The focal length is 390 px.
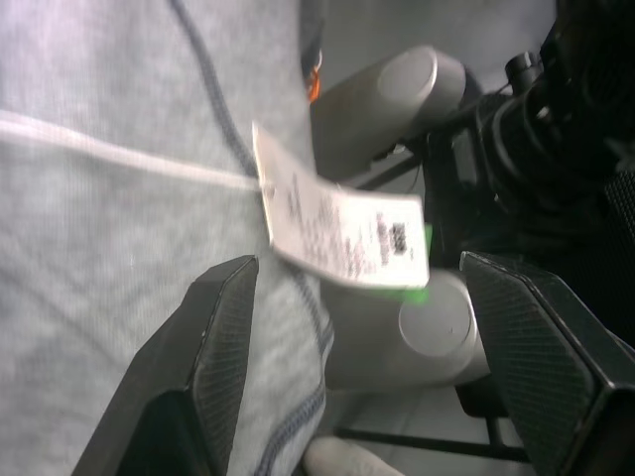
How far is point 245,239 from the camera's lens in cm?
13.0

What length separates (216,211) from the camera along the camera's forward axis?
125 millimetres

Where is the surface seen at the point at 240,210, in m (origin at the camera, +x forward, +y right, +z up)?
(0.131, -0.026, 0.010)

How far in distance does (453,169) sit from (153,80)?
0.274m

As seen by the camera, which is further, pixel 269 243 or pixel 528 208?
pixel 528 208

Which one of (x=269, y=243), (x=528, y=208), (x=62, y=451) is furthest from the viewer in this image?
(x=528, y=208)

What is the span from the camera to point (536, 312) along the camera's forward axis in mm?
72

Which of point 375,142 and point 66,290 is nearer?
point 66,290

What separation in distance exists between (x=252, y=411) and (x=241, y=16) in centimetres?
15.7

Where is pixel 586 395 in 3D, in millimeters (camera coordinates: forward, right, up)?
(60, 42, -24)

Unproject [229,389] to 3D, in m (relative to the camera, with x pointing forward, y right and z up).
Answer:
(0.075, -0.017, -0.029)

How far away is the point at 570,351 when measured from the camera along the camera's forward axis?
0.064 m

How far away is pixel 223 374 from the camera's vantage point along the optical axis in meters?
0.073

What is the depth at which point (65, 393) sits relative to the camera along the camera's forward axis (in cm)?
9.3

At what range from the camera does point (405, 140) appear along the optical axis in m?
0.430

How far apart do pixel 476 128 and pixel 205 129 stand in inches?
10.15

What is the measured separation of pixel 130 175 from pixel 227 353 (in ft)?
0.208

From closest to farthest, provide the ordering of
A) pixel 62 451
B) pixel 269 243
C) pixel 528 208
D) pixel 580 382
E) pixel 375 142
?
pixel 580 382
pixel 62 451
pixel 269 243
pixel 528 208
pixel 375 142

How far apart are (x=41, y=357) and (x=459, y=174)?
0.309 m

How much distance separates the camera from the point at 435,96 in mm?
383

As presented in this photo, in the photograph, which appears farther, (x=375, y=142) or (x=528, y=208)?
(x=375, y=142)

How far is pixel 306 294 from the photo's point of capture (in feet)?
0.476

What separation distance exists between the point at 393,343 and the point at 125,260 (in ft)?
0.788
